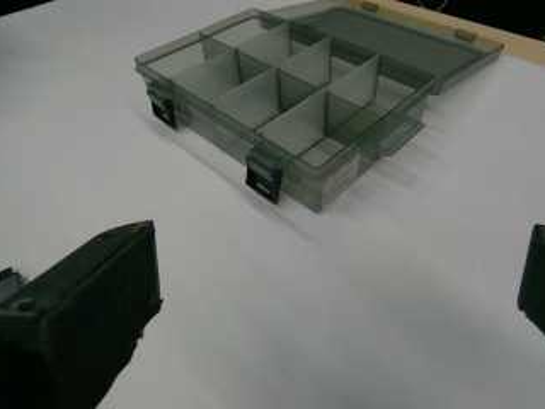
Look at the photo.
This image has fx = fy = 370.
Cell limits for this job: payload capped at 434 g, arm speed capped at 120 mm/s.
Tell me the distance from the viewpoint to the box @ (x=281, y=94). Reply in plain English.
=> The box @ (x=281, y=94) has a depth from the camera of 29.1 cm.
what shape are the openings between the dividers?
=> roughly rectangular
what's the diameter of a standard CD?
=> 120 mm
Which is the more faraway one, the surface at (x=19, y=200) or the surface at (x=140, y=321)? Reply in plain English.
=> Looking at the surface at (x=19, y=200) and the surface at (x=140, y=321), the one further back is the surface at (x=19, y=200).
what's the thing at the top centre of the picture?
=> compartment organizer
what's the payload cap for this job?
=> The payload cap is 434 g.
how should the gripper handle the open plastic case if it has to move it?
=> Grip a side wall gently and keep it level, since the open lid can swing.
